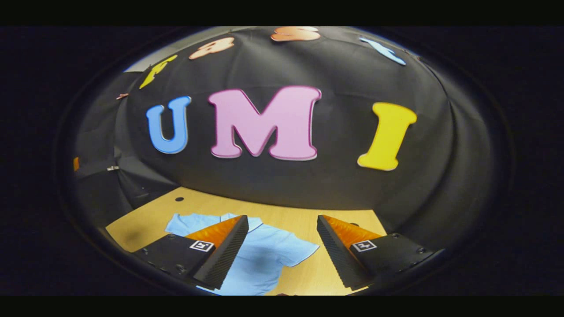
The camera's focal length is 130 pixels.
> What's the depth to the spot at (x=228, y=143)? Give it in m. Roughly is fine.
0.44 m.
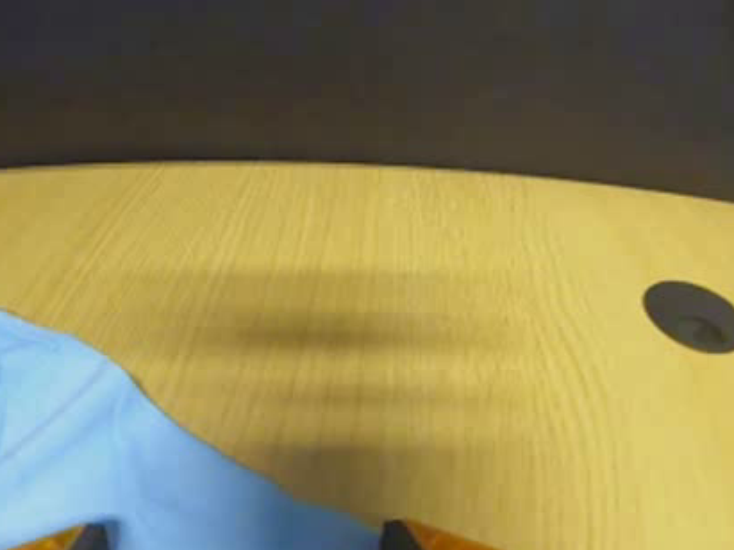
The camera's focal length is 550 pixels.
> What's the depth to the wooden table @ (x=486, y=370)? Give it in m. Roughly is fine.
0.21 m.
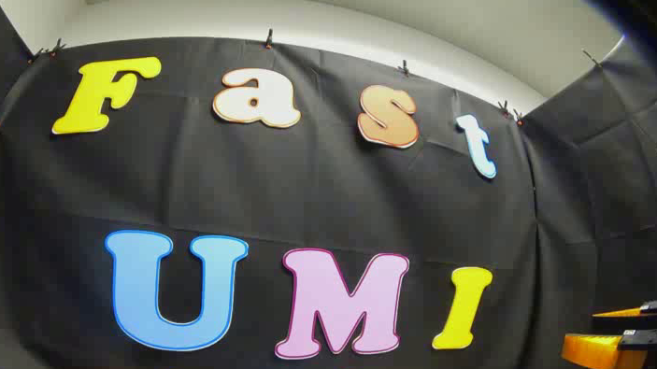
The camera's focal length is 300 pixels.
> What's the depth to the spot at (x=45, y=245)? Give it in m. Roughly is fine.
0.46 m.
